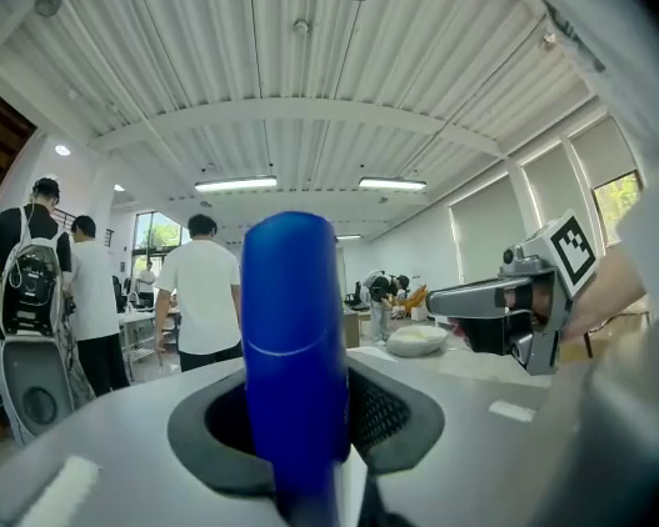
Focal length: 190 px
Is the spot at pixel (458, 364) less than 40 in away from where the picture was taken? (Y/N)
N
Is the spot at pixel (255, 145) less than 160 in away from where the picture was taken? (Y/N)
Y
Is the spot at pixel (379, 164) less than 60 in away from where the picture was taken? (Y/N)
N
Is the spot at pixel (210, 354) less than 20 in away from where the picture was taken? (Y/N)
N
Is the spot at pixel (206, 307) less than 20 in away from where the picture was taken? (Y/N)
N
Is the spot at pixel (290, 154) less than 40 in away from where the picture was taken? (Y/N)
N
